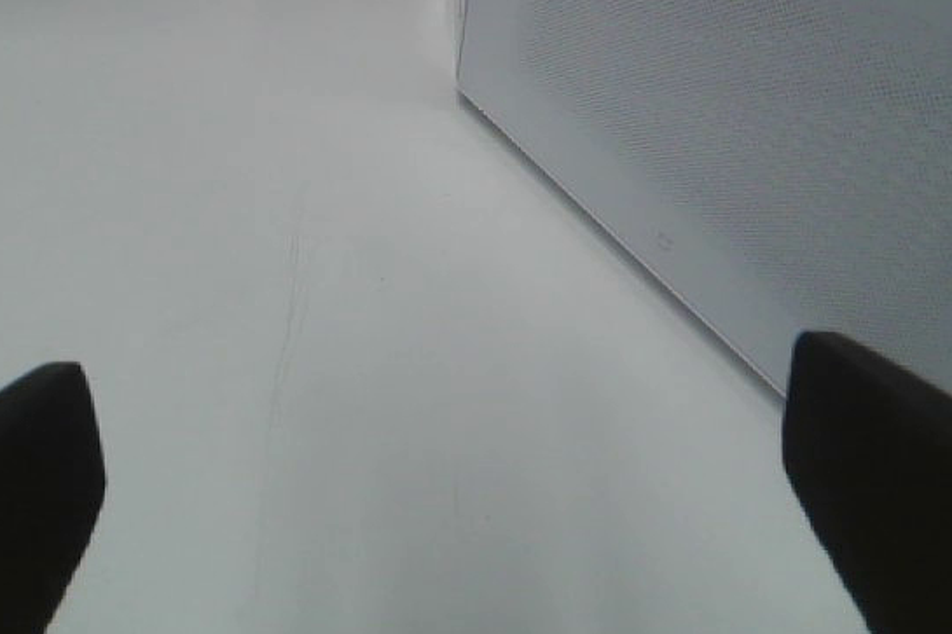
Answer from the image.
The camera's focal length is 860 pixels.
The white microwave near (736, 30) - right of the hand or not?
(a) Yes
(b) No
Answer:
(a) Yes
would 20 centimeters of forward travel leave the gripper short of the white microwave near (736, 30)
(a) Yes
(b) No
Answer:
(a) Yes
